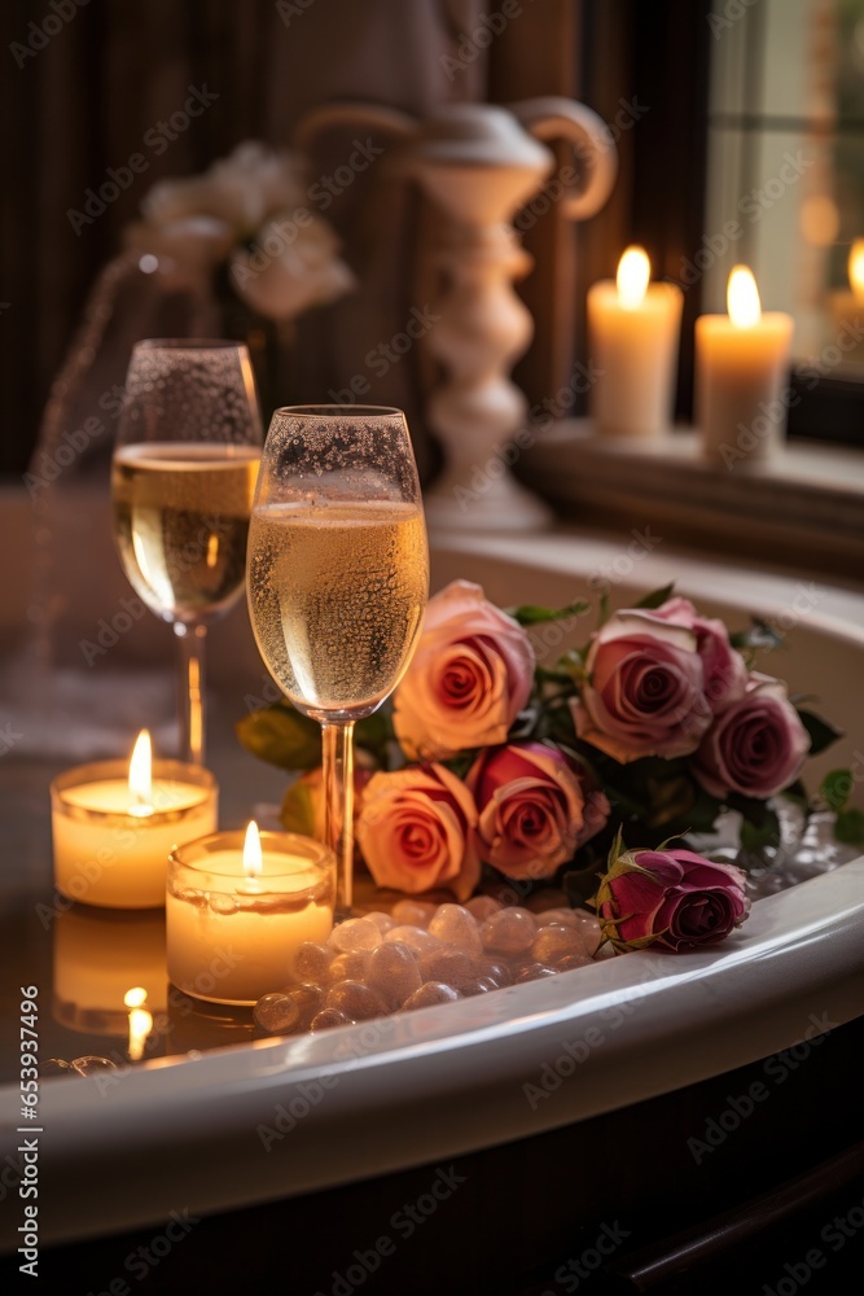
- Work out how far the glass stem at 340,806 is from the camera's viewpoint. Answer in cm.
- 99 cm
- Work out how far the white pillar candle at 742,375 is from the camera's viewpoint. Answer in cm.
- 154 cm
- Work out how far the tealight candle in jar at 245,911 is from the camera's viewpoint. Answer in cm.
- 94 cm
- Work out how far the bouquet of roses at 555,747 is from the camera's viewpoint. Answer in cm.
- 103 cm
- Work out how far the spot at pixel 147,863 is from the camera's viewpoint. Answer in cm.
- 104 cm
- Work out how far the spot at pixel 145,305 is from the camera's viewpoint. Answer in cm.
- 171 cm
